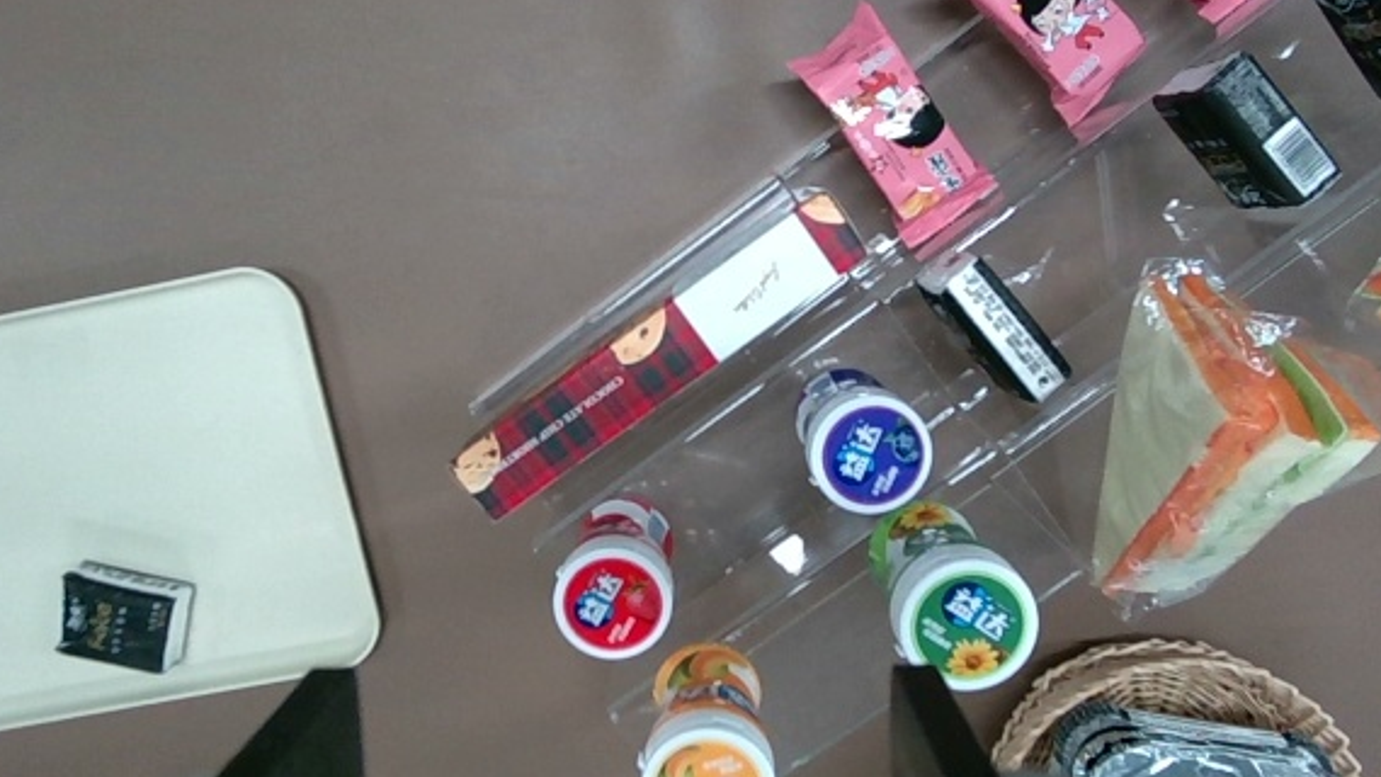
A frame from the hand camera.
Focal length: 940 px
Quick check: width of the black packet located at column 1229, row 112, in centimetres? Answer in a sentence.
To fit around the black packet located at column 1229, row 112, the fingers should spread 4.8 cm.
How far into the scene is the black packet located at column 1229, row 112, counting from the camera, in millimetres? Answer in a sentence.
In camera coordinates, the black packet located at column 1229, row 112 has a depth of 421 mm.
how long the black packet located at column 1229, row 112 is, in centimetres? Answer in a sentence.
Along its longest axis, the black packet located at column 1229, row 112 measures 7.9 cm.
